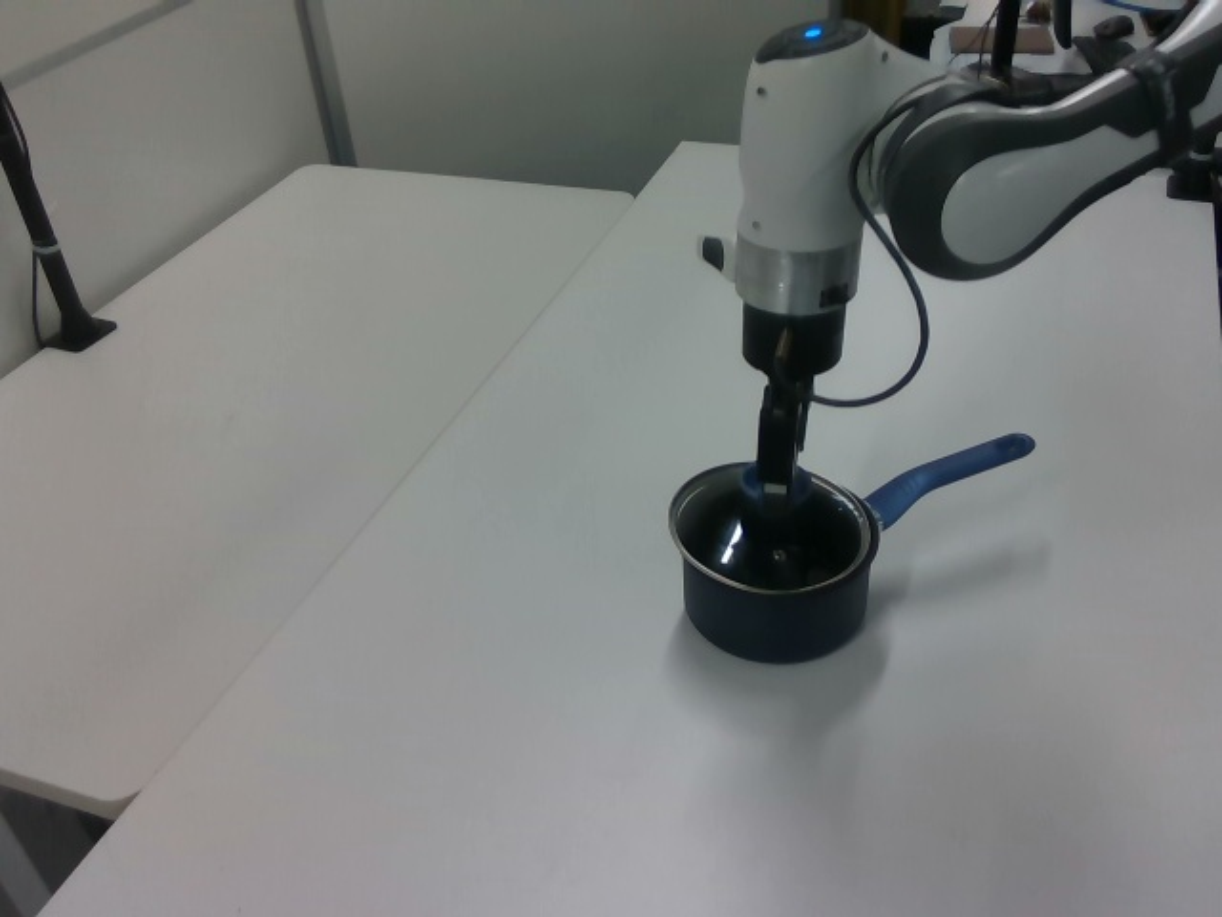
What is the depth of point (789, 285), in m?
0.789
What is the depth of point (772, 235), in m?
0.776
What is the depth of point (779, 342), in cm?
82.4
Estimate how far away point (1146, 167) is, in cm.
68.7
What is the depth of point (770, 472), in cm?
84.6
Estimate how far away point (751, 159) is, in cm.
76.0
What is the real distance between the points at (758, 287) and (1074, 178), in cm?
21.4
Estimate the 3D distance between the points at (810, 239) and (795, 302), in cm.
4.6
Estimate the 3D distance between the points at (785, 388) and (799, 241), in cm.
11.7
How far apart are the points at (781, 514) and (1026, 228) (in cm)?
29.2
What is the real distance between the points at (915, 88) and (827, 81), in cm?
6.9
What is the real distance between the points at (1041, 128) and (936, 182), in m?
0.065
